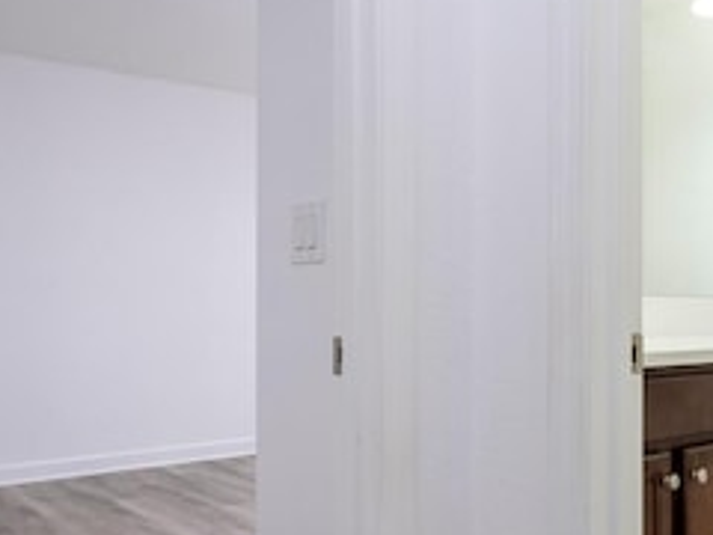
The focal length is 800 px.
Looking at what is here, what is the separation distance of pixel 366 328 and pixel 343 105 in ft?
0.99

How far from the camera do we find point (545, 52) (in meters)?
1.02

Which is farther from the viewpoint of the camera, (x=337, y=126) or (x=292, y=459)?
(x=292, y=459)

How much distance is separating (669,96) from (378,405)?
1.78 meters

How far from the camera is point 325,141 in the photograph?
55.7 inches

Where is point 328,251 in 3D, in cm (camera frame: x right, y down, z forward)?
(-4, -3, 139)

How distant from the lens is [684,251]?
235 centimetres

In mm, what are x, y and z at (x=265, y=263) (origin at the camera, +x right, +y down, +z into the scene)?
(-164, -6, 1596)

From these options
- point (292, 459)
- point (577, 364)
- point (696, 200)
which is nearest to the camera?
point (577, 364)

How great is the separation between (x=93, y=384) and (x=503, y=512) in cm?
419

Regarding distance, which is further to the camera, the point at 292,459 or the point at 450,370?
the point at 292,459

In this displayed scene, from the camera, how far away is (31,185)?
4.74 m

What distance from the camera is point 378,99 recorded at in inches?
42.0

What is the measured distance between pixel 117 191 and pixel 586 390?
4.40 m

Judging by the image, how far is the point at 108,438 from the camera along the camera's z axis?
4.87m

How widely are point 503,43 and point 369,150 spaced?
235 mm

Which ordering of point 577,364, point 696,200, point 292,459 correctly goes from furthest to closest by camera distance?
point 696,200 → point 292,459 → point 577,364

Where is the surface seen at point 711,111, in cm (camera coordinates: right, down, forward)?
(117, -51, 251)

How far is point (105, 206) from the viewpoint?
4938 mm

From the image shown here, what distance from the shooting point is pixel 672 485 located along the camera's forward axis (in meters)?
1.43

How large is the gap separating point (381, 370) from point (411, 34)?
17.7 inches

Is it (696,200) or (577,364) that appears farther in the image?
(696,200)

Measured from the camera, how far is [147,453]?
4.96 metres
